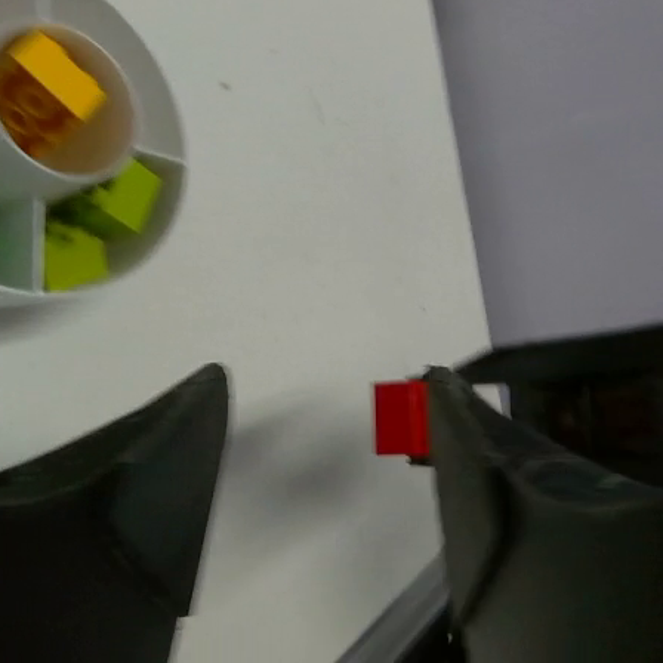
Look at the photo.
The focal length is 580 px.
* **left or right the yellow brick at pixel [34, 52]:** left
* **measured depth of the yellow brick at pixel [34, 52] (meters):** 0.221
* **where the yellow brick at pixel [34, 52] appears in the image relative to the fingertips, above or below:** above
